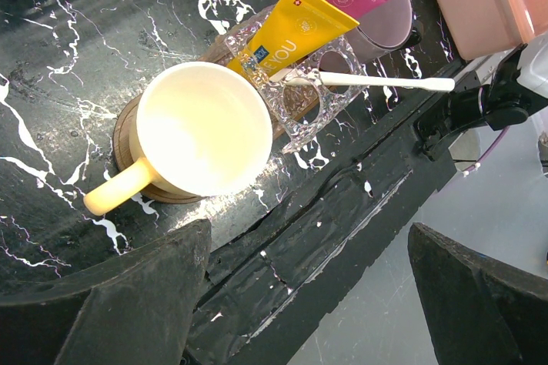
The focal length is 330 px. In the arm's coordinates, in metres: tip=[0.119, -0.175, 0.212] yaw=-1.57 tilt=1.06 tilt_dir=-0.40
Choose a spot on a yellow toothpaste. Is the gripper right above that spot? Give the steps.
Yellow toothpaste: pixel (304, 23)
Spot straight below the gripper: (188, 216)
Offset right in the image ~ 0.024 m
Offset up in the image ~ 0.122 m
Image right, in the arm's axes = (cos(yaw), sin(yaw)) = (cos(-1.57), sin(-1.57)) = (0.001, -1.000)
Image up, in the arm's axes = (-sin(yaw), cos(yaw)) = (1.000, 0.001)
Move = offset right * image right + offset up * image up = 0.024 * (0.001, -1.000) + 0.122 * (1.000, 0.001) = (0.122, -0.024) m
New position = tip + move = (0.119, -0.175) + (0.122, -0.024) = (0.241, -0.199) m
Length of the move = sqrt(0.122**2 + (-0.024)**2) = 0.124 m
Lined up (within 0.02 m)? 0.124 >= 0.02, so no
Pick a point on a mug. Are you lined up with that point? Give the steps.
Mug: pixel (200, 132)
Spot straight below the gripper: (188, 216)
Offset right in the image ~ -0.025 m, after correcting for the viewing angle (in raw pixels, the point is right of the landing spot)
Offset up in the image ~ 0.055 m
Image right, in the arm's axes = (cos(yaw), sin(yaw)) = (cos(-1.57), sin(-1.57)) = (0.001, -1.000)
Image up, in the arm's axes = (-sin(yaw), cos(yaw)) = (1.000, 0.001)
Move = offset right * image right + offset up * image up = -0.025 * (0.001, -1.000) + 0.055 * (1.000, 0.001) = (0.055, 0.025) m
New position = tip + move = (0.119, -0.175) + (0.055, 0.025) = (0.174, -0.150) m
Length of the move = sqrt(0.055**2 + 0.025**2) = 0.060 m
Lined up (within 0.02 m)? 0.060 >= 0.02, so no
